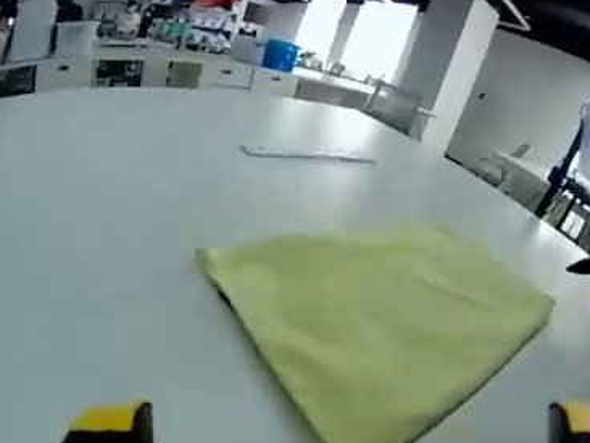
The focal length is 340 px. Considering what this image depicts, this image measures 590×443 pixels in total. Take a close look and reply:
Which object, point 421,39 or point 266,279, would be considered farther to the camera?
point 421,39

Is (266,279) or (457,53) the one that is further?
(457,53)

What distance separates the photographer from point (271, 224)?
367mm

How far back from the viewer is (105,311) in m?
0.211

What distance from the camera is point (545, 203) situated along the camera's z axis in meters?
0.936

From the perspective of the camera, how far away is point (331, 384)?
0.197 metres

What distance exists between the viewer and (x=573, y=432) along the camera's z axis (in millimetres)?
58

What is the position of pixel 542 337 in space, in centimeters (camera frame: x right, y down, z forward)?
(27.7, 12.6, 29.2)

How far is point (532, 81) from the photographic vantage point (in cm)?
395.2

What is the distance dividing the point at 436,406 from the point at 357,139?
75.3 centimetres

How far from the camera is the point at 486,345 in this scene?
26.2 centimetres

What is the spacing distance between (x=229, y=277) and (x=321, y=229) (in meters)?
0.148

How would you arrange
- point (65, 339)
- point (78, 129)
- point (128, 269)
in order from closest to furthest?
point (65, 339) → point (128, 269) → point (78, 129)

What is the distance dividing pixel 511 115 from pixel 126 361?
5.611 metres

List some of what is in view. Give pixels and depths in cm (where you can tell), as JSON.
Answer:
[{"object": "yellow garment", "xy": [374, 331], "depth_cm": 25.3}, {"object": "white table", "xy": [28, 242]}, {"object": "thin pale strip", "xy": [310, 153], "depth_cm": 62.8}]

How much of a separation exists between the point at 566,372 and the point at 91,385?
421 mm

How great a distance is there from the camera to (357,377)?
20.6 cm

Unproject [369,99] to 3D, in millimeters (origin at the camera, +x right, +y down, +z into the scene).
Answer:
(705, -1238, 3187)
